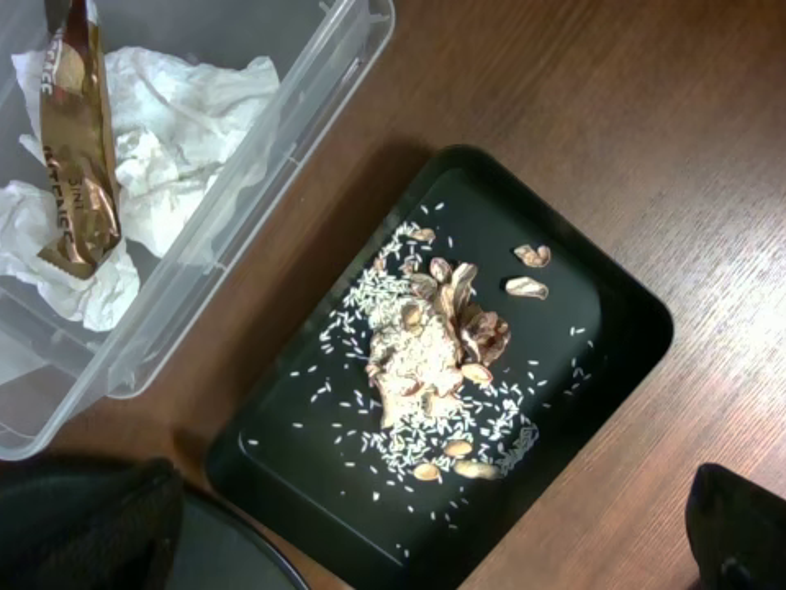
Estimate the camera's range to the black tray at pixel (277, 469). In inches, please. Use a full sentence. Measured from the camera, the black tray at pixel (277, 469) is 14.9 inches away.
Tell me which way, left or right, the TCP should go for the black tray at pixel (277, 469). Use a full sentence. Measured against the claw, the black tray at pixel (277, 469) lies left.
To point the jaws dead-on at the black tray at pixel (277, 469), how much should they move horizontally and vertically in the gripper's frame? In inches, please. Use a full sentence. Aligning the claw with the black tray at pixel (277, 469) in the gripper frame takes 4.4 inches to the left and 7.8 inches down.
